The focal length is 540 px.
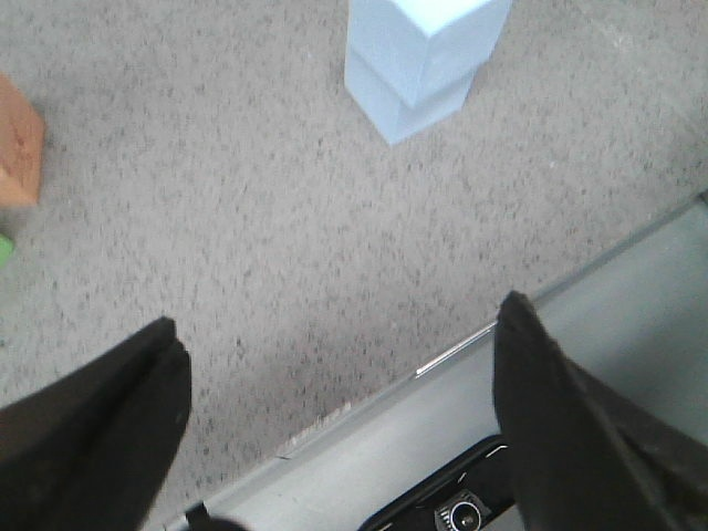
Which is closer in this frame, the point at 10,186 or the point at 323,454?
the point at 10,186

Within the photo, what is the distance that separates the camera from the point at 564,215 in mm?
350

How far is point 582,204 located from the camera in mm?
354

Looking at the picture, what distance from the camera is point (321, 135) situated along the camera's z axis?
0.363m

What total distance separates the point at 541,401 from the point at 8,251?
326 mm

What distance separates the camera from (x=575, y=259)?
0.339 m

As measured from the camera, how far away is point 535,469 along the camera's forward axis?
9.3 cm

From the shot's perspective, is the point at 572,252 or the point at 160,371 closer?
the point at 160,371

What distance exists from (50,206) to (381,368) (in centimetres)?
22.3

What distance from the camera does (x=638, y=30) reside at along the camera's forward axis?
0.412 m

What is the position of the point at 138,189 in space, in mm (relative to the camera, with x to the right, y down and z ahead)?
(-135, -32, 341)

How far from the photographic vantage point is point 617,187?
0.360m

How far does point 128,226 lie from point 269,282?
3.67 inches

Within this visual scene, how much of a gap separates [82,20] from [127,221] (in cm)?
16.5

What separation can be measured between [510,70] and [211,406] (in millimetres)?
301

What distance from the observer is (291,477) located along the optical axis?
1116 millimetres

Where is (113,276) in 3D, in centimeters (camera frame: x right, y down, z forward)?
(-14.1, 2.1, 32.0)

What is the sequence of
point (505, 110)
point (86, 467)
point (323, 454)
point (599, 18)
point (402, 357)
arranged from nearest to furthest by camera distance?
1. point (86, 467)
2. point (402, 357)
3. point (505, 110)
4. point (599, 18)
5. point (323, 454)

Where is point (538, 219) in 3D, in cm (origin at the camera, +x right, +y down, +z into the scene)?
(11.7, -1.4, 34.8)

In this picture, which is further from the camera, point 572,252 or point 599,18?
point 599,18

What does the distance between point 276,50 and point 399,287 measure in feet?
0.635

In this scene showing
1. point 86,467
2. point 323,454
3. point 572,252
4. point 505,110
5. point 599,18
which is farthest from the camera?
point 323,454

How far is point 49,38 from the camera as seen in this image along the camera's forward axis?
38.1 cm
